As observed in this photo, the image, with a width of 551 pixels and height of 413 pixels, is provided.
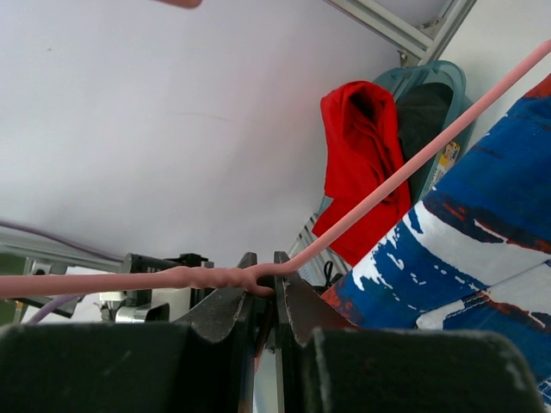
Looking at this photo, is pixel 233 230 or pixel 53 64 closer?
pixel 53 64

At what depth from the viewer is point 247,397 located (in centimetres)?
6.5

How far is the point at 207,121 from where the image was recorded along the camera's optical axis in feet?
2.28

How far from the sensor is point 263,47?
635 millimetres

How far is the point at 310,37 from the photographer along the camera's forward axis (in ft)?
2.10

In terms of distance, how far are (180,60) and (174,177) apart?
248 millimetres

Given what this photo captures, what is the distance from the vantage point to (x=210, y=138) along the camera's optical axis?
71.8cm

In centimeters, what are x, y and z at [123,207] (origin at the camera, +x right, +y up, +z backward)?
(-34.6, 0.4, -76.6)

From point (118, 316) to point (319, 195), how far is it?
681mm

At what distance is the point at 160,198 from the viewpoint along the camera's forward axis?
2.530 feet

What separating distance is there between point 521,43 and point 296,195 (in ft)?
1.70

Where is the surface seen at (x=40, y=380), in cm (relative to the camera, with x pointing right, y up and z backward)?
(-2.1, -1.6, -3.0)

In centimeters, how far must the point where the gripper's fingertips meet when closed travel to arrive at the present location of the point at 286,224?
74.9

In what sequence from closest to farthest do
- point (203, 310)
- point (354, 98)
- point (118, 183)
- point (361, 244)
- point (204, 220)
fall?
point (203, 310) < point (354, 98) < point (361, 244) < point (118, 183) < point (204, 220)

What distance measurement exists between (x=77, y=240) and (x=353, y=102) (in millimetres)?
691

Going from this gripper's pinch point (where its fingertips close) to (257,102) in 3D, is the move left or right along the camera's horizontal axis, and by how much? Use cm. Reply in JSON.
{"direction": "left", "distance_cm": 3.3}

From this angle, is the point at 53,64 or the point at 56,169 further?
the point at 56,169

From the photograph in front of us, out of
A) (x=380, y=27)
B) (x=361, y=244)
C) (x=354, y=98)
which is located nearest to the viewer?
(x=354, y=98)

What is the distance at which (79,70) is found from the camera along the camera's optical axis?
594 millimetres

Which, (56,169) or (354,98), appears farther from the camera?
(56,169)

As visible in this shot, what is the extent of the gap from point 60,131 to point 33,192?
0.16 meters

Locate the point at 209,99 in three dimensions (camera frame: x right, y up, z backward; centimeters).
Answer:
(-13.1, 21.9, -67.1)

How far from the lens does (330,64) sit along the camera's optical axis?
2.232 feet

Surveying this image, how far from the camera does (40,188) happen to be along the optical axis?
2.290 feet

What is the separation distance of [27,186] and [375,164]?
68.8 centimetres

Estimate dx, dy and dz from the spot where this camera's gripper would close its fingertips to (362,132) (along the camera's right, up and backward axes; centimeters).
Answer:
(13.4, 13.5, -35.2)

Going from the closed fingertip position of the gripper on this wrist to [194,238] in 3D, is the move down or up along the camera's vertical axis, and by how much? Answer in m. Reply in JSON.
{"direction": "down", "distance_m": 0.055}
